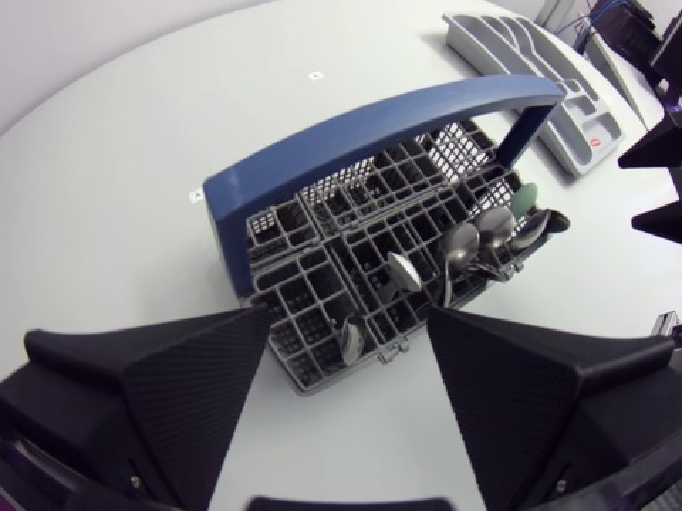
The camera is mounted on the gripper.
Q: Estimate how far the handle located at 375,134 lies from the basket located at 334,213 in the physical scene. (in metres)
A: 0.100 m
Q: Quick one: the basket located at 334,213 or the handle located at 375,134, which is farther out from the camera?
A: The basket
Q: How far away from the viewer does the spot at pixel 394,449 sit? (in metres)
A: 0.258 m
